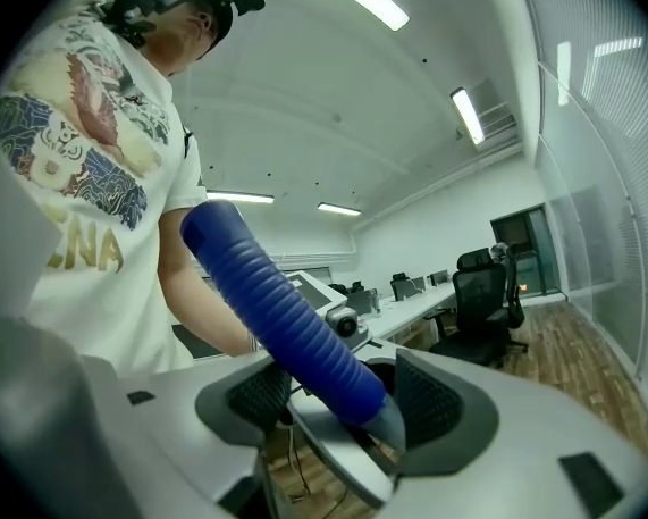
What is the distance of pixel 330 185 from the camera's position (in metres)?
3.939

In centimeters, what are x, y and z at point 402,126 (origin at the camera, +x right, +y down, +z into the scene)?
(130.7, -235.5, 238.7)

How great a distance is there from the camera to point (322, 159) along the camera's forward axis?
3097 millimetres

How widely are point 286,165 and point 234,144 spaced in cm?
103.6

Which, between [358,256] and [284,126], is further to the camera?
[358,256]

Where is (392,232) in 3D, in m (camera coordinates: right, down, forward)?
(1.894, -0.777, 4.522)

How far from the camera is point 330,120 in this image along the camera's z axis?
2.272 metres

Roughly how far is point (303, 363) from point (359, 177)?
4269 mm

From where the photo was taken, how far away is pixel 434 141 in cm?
263.6

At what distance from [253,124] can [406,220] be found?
3941mm

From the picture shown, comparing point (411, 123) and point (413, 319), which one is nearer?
point (413, 319)

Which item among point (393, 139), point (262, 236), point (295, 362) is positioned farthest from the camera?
point (262, 236)

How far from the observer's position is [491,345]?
2.692 feet

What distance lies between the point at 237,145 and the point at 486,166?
4.787 meters

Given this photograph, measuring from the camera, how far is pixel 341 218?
5458 millimetres

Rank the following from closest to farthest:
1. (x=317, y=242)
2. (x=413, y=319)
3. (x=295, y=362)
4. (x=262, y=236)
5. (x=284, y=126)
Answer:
(x=295, y=362) < (x=413, y=319) < (x=284, y=126) < (x=262, y=236) < (x=317, y=242)

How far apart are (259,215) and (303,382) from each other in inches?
173.32

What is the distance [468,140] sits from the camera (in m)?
2.405

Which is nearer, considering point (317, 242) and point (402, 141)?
point (402, 141)

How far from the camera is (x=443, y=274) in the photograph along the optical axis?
118.48 inches

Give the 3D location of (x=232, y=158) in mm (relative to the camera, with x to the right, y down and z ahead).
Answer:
(-1643, -1770, 2639)

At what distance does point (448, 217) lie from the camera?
10.715 feet

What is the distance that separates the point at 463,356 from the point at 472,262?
83.4 centimetres
